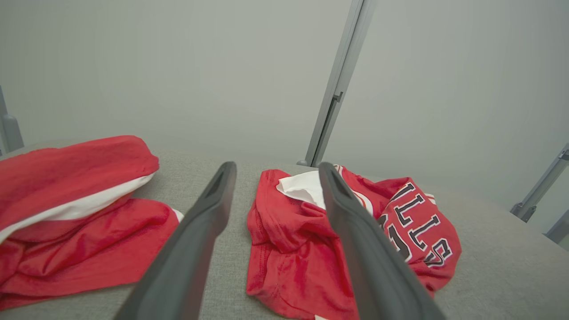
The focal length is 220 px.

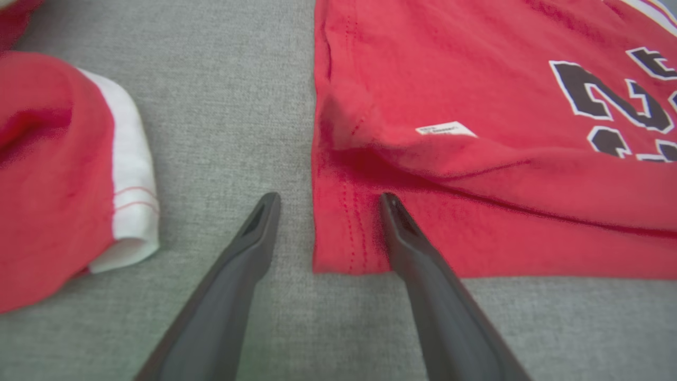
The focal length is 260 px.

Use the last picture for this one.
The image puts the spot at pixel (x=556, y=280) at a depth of 4 in.
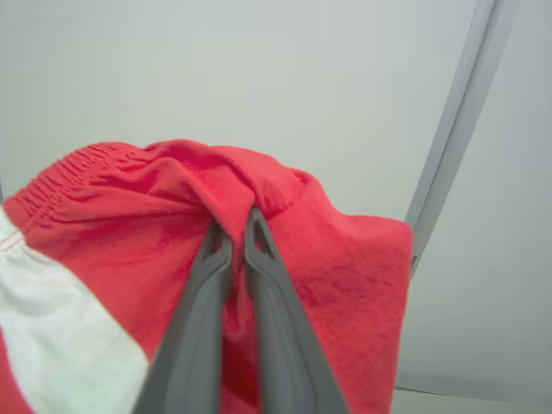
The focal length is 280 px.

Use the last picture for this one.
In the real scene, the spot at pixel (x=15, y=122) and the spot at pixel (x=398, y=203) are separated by 34 in, point to point.
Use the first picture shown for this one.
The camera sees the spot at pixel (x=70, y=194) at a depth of 8 in.
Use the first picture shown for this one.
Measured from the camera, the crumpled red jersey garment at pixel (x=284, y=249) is 9 in away.
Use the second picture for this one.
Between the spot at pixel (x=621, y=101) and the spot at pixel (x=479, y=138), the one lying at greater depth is the spot at pixel (x=621, y=101).
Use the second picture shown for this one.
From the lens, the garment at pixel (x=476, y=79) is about 6 in away.
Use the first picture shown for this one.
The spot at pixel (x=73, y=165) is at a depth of 8 in.
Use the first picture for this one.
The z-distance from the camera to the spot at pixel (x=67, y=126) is 26 in.
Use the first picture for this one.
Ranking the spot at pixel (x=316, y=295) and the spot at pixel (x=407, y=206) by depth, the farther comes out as the spot at pixel (x=407, y=206).
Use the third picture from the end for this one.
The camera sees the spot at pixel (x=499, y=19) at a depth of 25 in.
